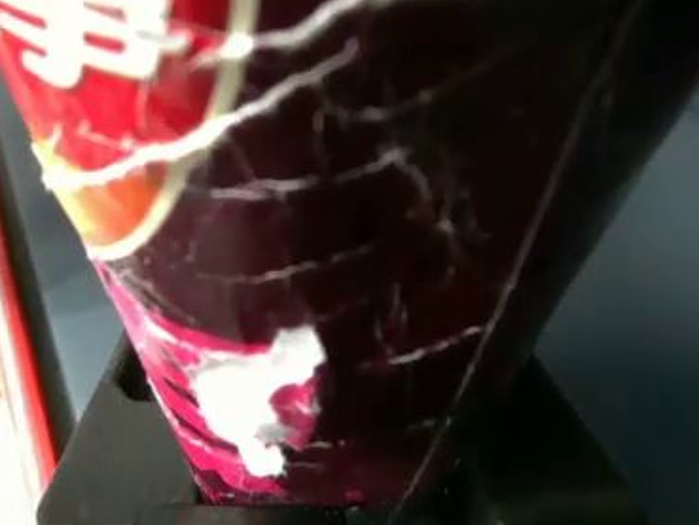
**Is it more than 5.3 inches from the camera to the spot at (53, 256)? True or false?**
true

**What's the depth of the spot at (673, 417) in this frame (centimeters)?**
~20.8 centimeters

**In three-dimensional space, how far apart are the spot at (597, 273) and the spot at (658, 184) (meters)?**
~0.053 meters

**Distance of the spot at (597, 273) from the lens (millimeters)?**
~237 millimeters

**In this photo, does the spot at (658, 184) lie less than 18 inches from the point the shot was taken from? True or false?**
true

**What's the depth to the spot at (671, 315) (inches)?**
~9.0 inches

